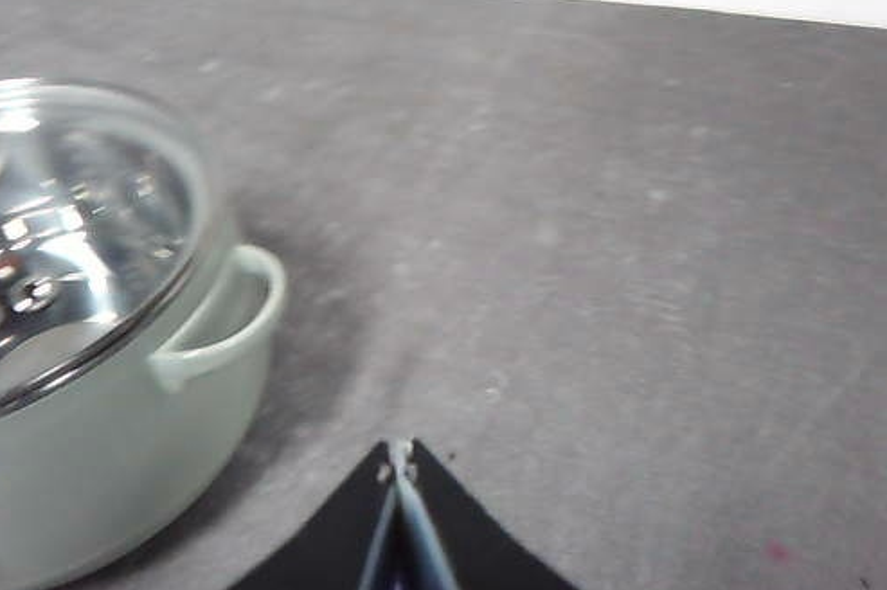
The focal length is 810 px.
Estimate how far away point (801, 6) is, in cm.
70.8
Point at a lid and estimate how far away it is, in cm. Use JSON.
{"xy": [2, 225], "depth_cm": 44.5}
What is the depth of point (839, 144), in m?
0.581
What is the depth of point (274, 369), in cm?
47.4
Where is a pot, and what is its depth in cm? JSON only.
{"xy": [47, 312], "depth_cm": 48.2}
